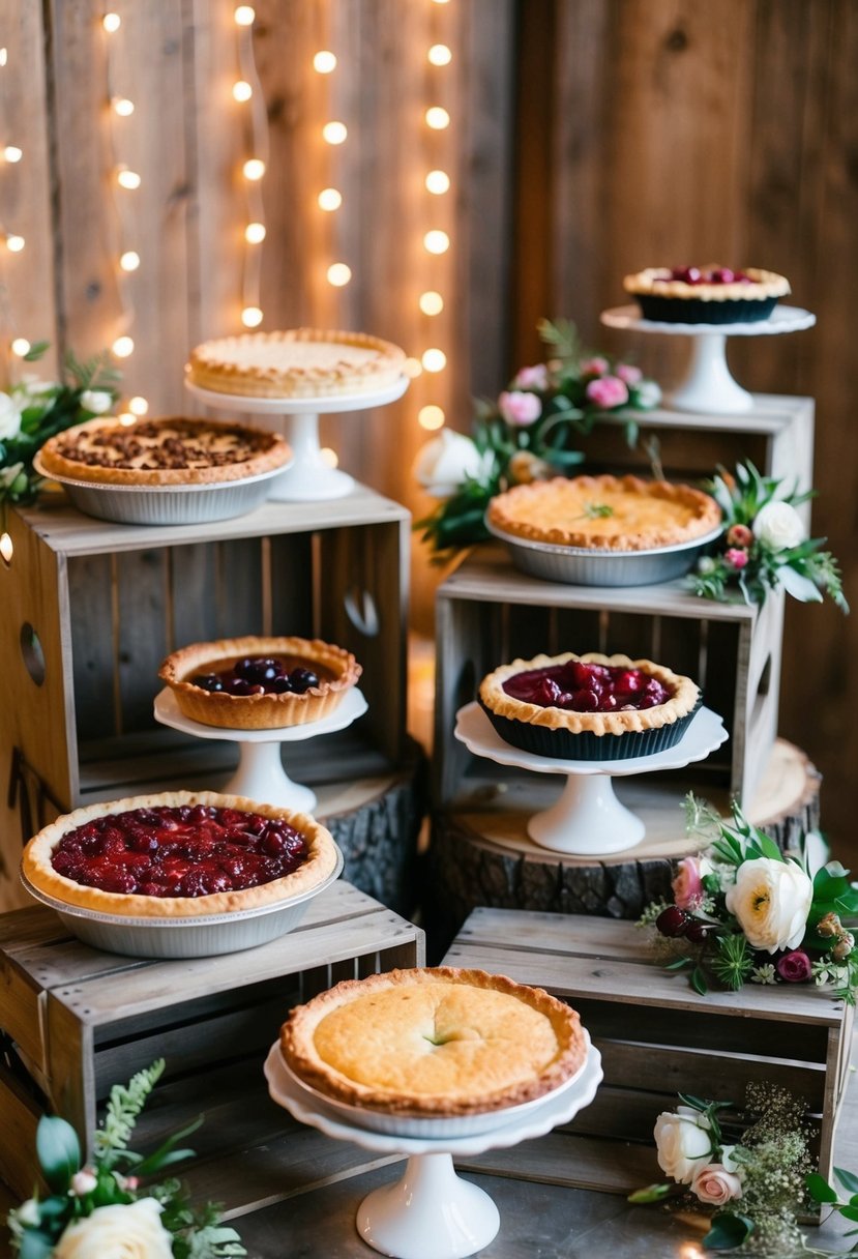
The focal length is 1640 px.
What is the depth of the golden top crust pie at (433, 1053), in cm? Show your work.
Endpoints: (280, 1043), (587, 1043)
Physical size ≈ 36.7 cm
Size in pixels = 587 - 280 = 307 px
Depth = focal length * physical size / size in pixels = 1640 * 36.7 / 307 = 196.1 cm
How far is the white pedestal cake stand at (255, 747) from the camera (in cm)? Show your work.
Endpoints: (153, 710), (367, 710)
Physical size ≈ 33.3 cm
Size in pixels = 367 - 153 = 214 px
Depth = focal length * physical size / size in pixels = 1640 * 33.3 / 214 = 255.2 cm
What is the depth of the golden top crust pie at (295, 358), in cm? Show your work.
Endpoints: (187, 363), (407, 363)
Physical size ≈ 36.4 cm
Size in pixels = 407 - 187 = 220 px
Depth = focal length * physical size / size in pixels = 1640 * 36.4 / 220 = 271.3 cm
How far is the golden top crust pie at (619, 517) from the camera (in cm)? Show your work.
Endpoints: (487, 514), (721, 514)
Physical size ≈ 38.1 cm
Size in pixels = 721 - 487 = 234 px
Depth = focal length * physical size / size in pixels = 1640 * 38.1 / 234 = 267.0 cm
